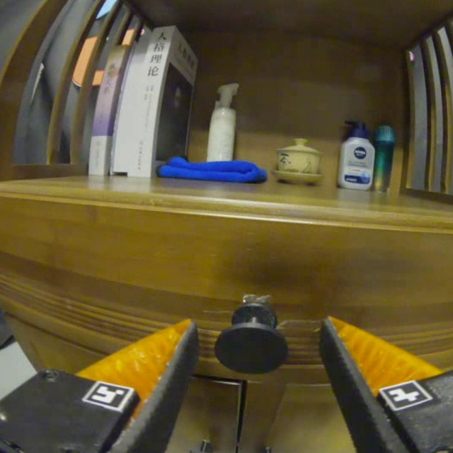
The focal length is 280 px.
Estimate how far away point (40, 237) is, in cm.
15.2
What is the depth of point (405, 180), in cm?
44.7
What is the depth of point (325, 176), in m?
0.475
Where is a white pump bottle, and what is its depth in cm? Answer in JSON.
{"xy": [224, 117], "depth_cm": 42.8}
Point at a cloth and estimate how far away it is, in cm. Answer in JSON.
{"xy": [216, 170], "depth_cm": 34.5}
